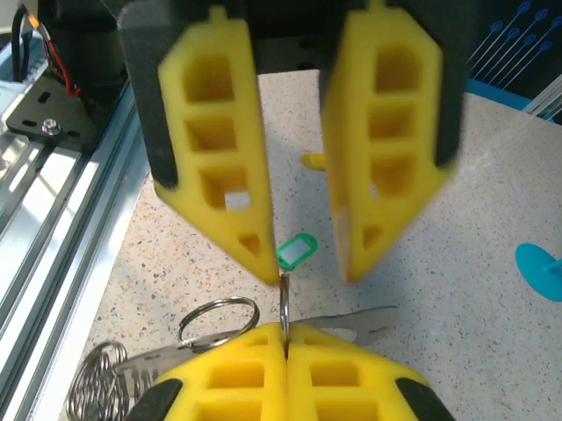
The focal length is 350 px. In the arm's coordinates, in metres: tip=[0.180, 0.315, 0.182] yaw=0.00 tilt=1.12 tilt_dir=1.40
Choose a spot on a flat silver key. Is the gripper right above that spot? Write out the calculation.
Flat silver key: pixel (360, 320)
Going straight down, the gripper lands at: (201, 412)
Offset right in the picture ≈ 0.127 m
Offset up in the picture ≈ 0.074 m
Picture right, in the arm's axes = (cos(yaw), sin(yaw)) = (cos(0.00), sin(0.00)) = (1.000, 0.000)
Picture up, in the arm's axes = (-sin(yaw), cos(yaw)) = (0.000, 1.000)
Move = offset right · picture right + offset up · picture up = 0.127 · (1.000, 0.000) + 0.074 · (0.000, 1.000) = (0.127, 0.074) m
Target = tip + move = (0.180, 0.315) + (0.127, 0.074) = (0.307, 0.389) m
Length of the move = √(0.127² + 0.074²) = 0.147 m
Lined up (within 0.02 m)? 0.147 ≥ 0.02, so no
